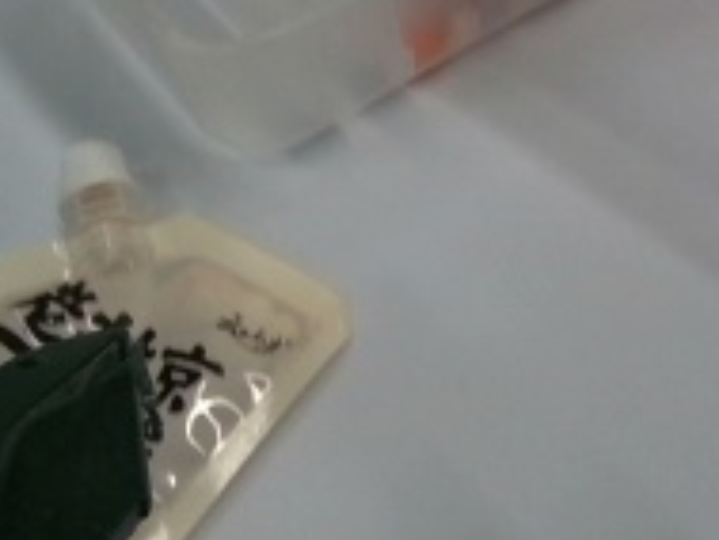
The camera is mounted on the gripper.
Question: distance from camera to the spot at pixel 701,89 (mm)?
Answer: 248

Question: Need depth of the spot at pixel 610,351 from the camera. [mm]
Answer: 200

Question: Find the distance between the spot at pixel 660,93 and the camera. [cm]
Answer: 24.8

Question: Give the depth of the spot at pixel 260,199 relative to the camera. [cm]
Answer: 24.5

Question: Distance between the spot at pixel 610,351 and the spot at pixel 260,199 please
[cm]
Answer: 10.8

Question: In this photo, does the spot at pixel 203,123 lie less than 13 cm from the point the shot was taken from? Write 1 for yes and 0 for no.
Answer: 0

